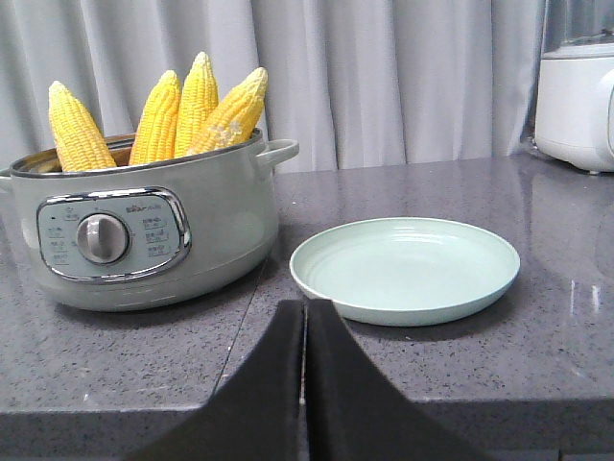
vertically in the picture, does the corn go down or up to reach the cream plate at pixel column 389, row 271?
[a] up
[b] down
b
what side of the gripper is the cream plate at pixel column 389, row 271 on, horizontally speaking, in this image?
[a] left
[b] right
b
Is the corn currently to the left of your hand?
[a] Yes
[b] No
a
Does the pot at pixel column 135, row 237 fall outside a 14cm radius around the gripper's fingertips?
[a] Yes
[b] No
a
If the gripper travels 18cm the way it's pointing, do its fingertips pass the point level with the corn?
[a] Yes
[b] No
b
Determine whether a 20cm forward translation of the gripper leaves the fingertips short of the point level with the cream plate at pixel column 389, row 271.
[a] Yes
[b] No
a
